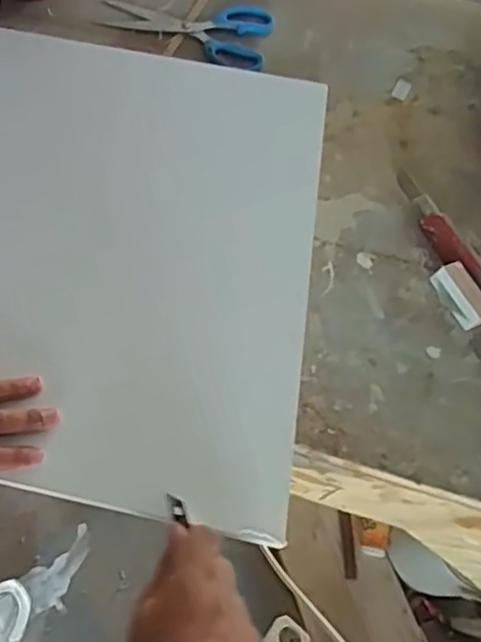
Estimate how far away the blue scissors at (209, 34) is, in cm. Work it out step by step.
Edge pixels: (102, 1), (271, 33)
Actual size parallel to the image plane: about 20.1 cm
Apparent size = sqrt((271 - 102)^2 + (33 - 1)^2) = 172 px
Focal length: about 620 px
Distance = focal length * actual size / apparent size = 620 * 20.1 / 172 = 72.5 cm
